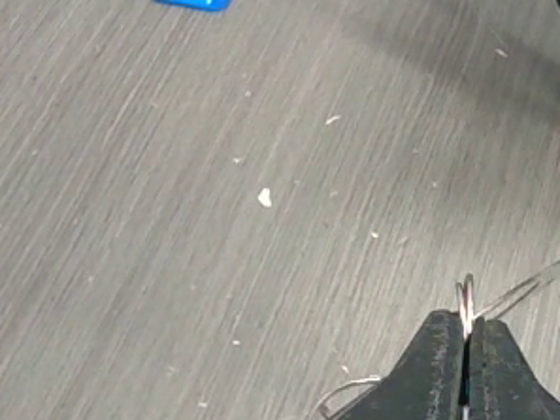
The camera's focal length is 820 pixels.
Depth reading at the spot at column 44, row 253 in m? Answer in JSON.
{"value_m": 0.444}
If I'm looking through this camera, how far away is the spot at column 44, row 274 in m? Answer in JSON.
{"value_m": 0.439}
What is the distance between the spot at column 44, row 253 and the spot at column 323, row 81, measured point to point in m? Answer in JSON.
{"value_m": 0.181}
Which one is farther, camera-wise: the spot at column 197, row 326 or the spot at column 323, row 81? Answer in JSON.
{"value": "spot at column 323, row 81"}
